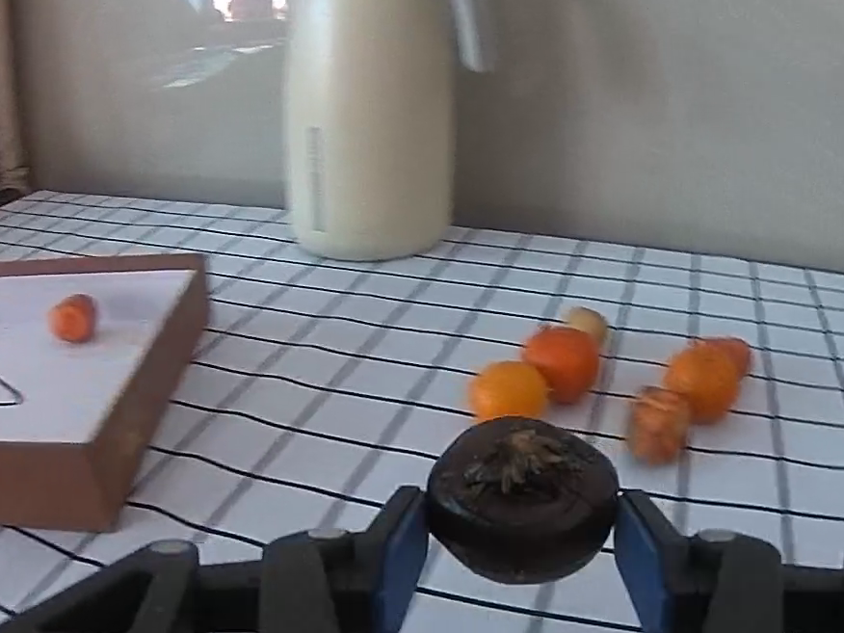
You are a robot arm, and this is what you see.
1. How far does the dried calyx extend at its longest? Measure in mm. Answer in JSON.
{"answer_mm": 21}
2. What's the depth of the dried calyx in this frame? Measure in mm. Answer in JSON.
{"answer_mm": 138}
